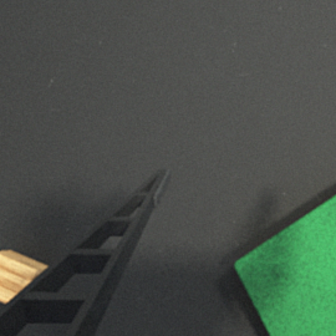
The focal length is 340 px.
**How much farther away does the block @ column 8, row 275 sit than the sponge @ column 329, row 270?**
100 mm

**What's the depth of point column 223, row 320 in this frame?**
267 mm

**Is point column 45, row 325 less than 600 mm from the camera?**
Yes

